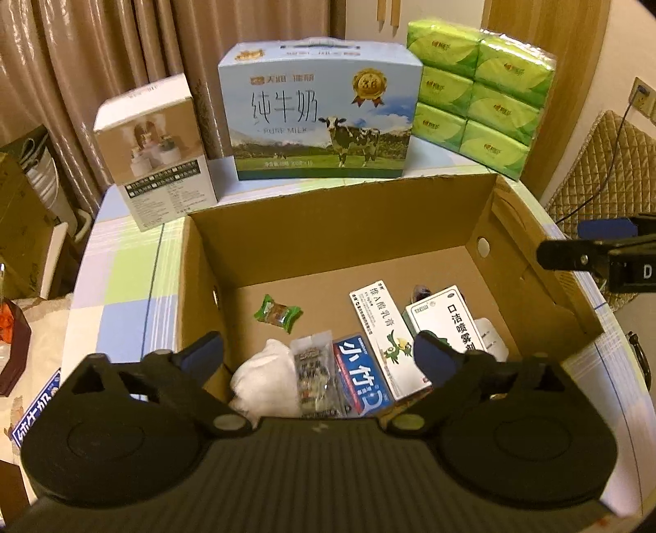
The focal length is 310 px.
How much is the width of the blue box at pixel x=361, y=377? No need to be exact. approximately 3 cm
Give me the range from the camera to the small white product box at pixel x=156, y=152. No need to be exact. approximately 34 cm
